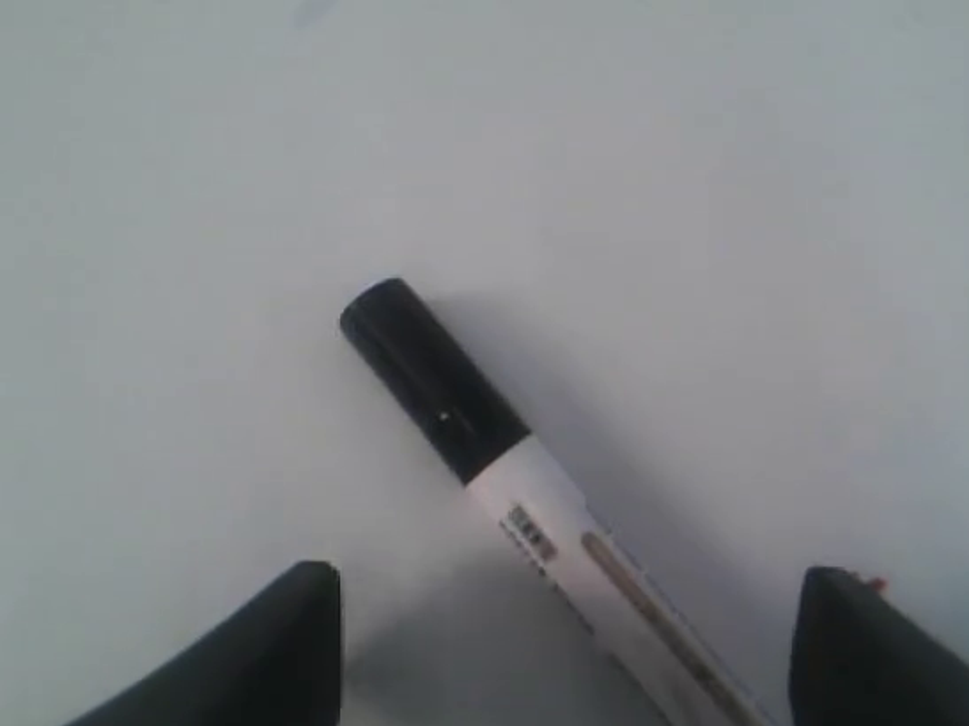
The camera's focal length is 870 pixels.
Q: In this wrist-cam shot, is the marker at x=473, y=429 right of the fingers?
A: no
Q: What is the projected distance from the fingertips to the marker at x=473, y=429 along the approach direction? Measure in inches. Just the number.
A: 1.2
